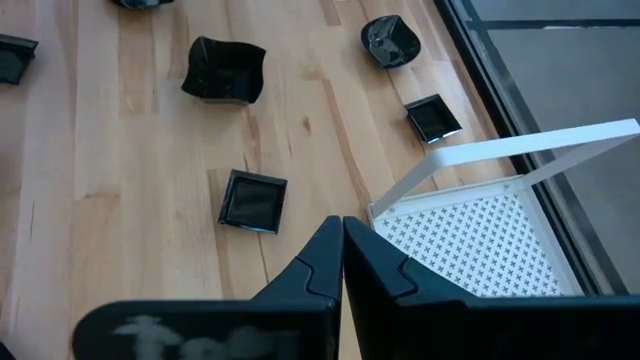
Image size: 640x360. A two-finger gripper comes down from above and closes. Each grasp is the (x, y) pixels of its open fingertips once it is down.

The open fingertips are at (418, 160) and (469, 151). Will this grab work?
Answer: No

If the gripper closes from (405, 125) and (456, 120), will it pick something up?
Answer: Yes

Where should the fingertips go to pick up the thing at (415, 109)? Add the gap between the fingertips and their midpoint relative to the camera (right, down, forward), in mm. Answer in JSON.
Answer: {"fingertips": [[409, 100], [445, 144]], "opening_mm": 78, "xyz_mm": [148, -77, 444]}

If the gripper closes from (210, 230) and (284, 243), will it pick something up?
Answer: No

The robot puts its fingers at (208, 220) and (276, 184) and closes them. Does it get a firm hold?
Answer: No

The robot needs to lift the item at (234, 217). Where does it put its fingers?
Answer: [[215, 195], [291, 211]]

